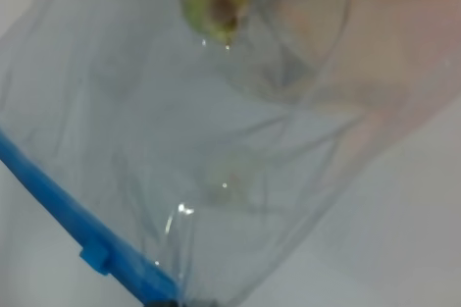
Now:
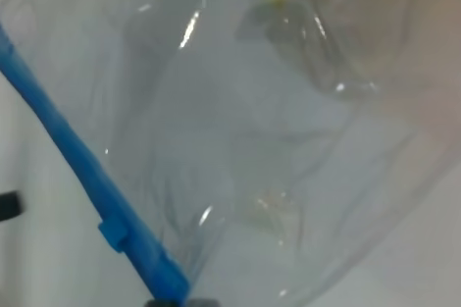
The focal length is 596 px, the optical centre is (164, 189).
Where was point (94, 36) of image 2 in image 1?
[74, 112]
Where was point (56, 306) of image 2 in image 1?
out of view
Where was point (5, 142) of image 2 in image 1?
out of view
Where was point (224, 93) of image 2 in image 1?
[197, 159]
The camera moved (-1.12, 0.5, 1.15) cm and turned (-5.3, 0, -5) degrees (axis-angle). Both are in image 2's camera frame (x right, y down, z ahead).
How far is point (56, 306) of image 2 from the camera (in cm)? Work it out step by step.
Same point in image 1: out of view, so can't triangulate
Estimated depth ≈ 47.4 cm
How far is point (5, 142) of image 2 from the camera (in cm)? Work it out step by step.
Same point in image 1: out of view, so can't triangulate
Estimated depth ≈ 60.2 cm
